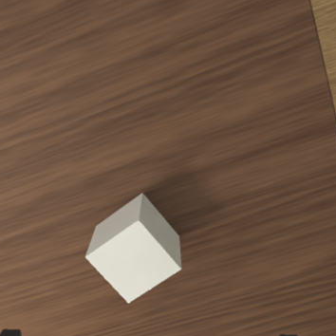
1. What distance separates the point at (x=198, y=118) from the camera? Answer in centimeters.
32.2
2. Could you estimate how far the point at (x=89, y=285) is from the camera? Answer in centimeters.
37.2
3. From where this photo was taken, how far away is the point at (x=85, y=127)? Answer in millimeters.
324
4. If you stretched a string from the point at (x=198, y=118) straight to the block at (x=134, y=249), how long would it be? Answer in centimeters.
11.4
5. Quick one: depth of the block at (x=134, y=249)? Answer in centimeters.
30.1
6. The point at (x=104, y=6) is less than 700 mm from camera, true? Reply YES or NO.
YES
